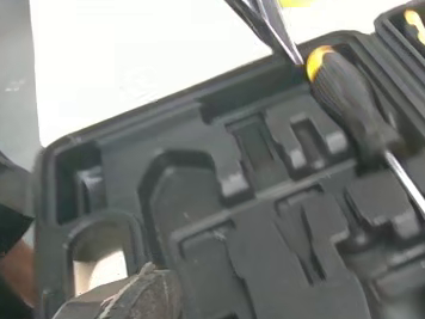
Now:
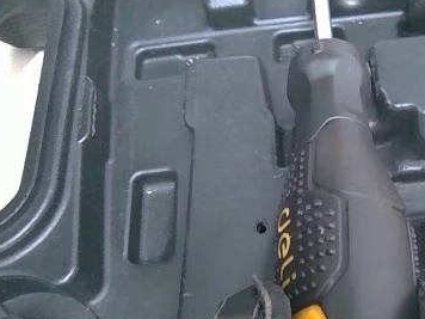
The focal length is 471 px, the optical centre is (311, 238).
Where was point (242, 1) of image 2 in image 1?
[246, 185]
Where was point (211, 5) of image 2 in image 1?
[225, 193]
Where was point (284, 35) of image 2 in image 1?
[280, 199]
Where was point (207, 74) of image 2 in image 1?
[240, 239]
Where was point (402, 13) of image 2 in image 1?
[357, 163]
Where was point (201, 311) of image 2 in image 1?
out of view
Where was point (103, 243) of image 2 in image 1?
out of view
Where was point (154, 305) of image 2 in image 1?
out of view
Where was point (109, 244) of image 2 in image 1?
out of view
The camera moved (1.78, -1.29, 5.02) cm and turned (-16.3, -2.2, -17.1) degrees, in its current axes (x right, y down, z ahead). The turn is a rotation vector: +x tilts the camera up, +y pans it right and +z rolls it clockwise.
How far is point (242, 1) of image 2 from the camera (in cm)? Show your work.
Match in image 1: (246, 185)
Lens distortion: small
Corrected for the turn = (246, 185) rotated by (16.3, 2.2, 17.1) degrees = (301, 27)
Parallax in x = 301 - 242 = 59 px
Pixels from centre = 301 - 311 = -10 px
Depth = (focal length × move right - pixels from centre × move ahead) / parallax = (471 × 1.78 - (-10) × 5.02) / 59 = (838.38 - (-50.2)) / 59 = 888.58 / 59 = 15.1 cm
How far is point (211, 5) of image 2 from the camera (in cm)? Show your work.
Match in image 1: (225, 193)
Lens distortion: small
Corrected for the turn = (225, 193) rotated by (16.3, 2.2, 17.1) degrees = (277, 30)
Parallax in x = 277 - 211 = 66 px
Pixels from centre = 277 - 311 = -34 px
Depth = (focal length × move right - pixels from centre × move ahead) / parallax = (471 × 1.78 - (-34) × 5.02) / 66 = (838.38 - (-170.68)) / 66 = 1009.06 / 66 = 15.3 cm
